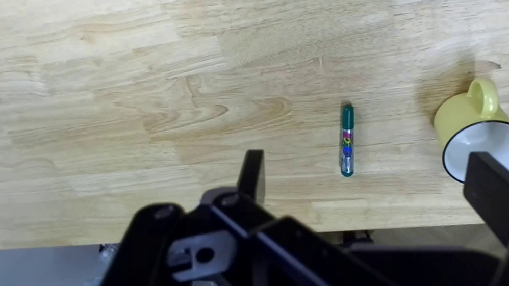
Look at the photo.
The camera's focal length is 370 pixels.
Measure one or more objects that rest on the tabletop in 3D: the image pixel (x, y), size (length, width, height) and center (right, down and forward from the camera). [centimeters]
- green marker pen: [347, 163], [11.2, 1.5, 2.0], [13.4, -0.4, 53.4] cm

